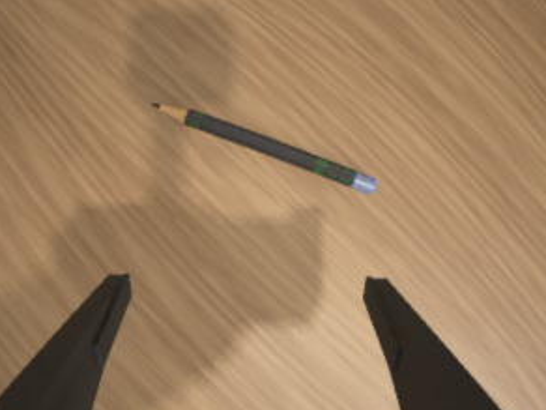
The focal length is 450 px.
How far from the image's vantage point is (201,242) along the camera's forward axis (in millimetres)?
233

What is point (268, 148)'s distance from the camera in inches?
9.05

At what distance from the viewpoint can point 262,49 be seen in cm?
24.3

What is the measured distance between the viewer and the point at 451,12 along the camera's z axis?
25.2 cm

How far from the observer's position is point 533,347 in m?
0.239

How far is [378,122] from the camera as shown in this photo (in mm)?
243

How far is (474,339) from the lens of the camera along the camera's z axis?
0.778 feet

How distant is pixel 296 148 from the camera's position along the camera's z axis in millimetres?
233

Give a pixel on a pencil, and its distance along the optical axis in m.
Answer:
[272,148], 0.230 m
